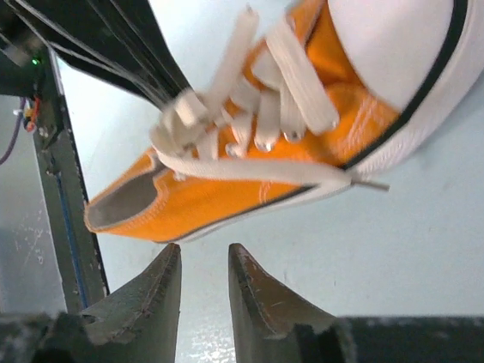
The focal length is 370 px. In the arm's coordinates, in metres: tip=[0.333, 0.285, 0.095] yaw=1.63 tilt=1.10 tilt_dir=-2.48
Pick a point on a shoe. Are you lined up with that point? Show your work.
Shoe: pixel (241, 193)
Where the gripper would land, going straight down: (322, 230)
Offset right in the picture ≈ -0.027 m
Offset up in the picture ≈ 0.022 m
Picture right, in the arm's axes = (cos(yaw), sin(yaw)) = (cos(1.63), sin(1.63)) = (-0.059, 0.998)
Picture up, in the arm's axes = (-sin(yaw), cos(yaw)) = (-0.998, -0.059)
Move = offset right × picture right + offset up × picture up = -0.027 × (-0.059, 0.998) + 0.022 × (-0.998, -0.059) = (-0.020, -0.028) m
Target = tip + move = (0.333, 0.285) + (-0.020, -0.028) = (0.313, 0.257) m
Length of the move = √((-0.020)² + (-0.028)²) = 0.034 m
Lined up (within 0.02 m)? 0.034 ≥ 0.02, so no
